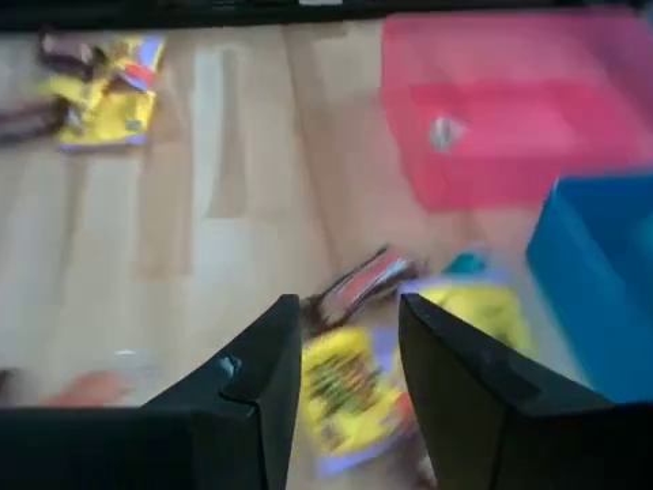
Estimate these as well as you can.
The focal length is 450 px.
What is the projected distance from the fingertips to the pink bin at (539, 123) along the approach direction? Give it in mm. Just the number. 345
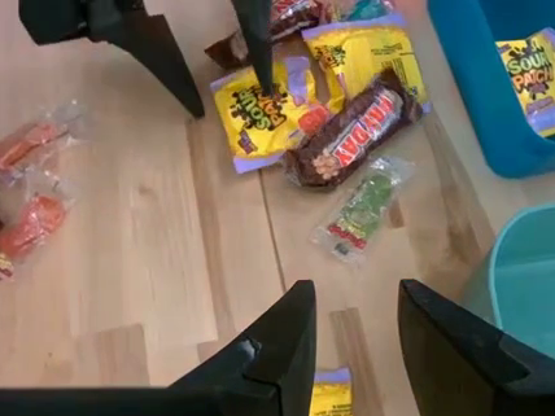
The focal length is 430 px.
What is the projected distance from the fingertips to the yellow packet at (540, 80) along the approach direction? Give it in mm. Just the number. 225
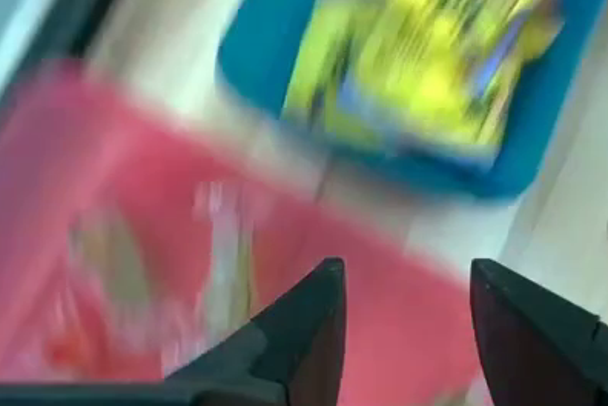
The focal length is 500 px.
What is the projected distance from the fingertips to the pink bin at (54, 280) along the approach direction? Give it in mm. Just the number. 103
